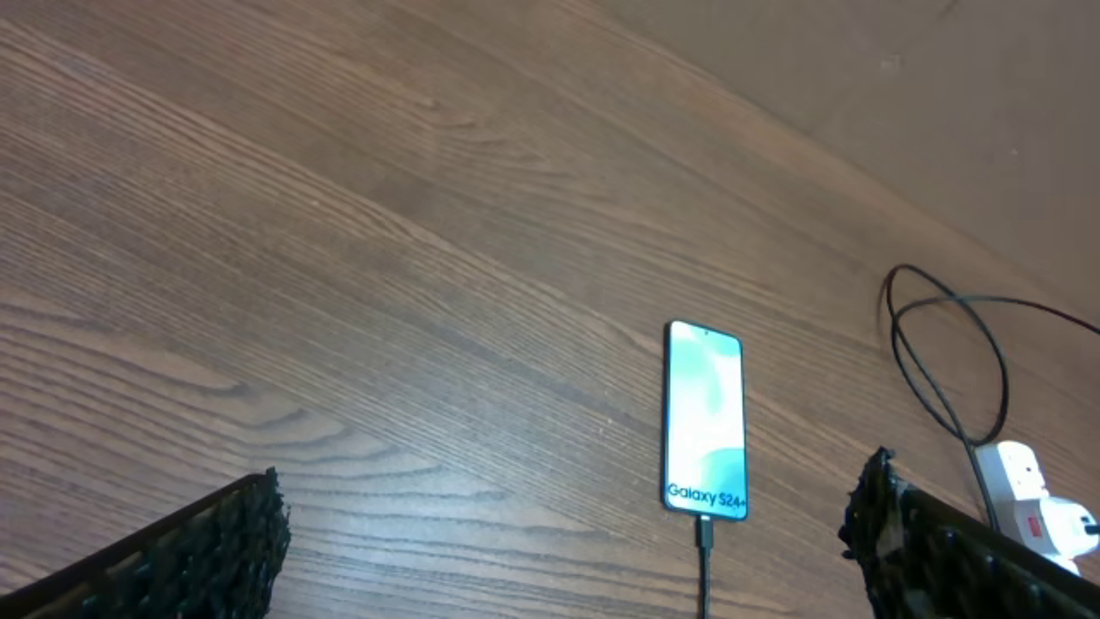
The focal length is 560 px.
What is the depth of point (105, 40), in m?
0.39
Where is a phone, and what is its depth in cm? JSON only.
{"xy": [705, 368], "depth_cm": 47.3}
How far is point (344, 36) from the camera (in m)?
0.47
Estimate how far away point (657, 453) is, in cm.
43.5
